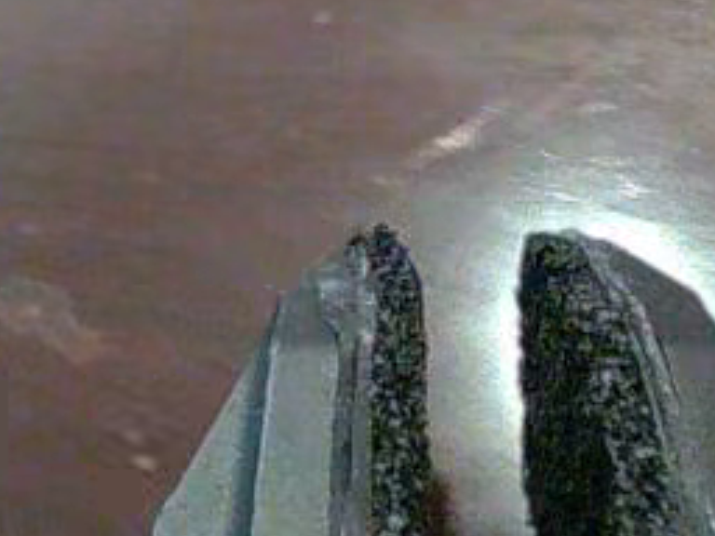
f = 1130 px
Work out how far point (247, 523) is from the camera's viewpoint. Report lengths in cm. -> Point (247, 523) lies at roughly 7.6 cm from the camera.
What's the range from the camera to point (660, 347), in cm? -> Along the camera's viewing axis, point (660, 347) is 8.6 cm out.
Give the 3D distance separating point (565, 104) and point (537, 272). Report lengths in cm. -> Point (565, 104) and point (537, 272) are 5.2 cm apart.
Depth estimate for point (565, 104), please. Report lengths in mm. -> The camera is separated from point (565, 104) by 149 mm.
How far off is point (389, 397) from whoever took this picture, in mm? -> From the lens, point (389, 397) is about 84 mm away.
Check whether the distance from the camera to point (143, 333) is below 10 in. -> yes
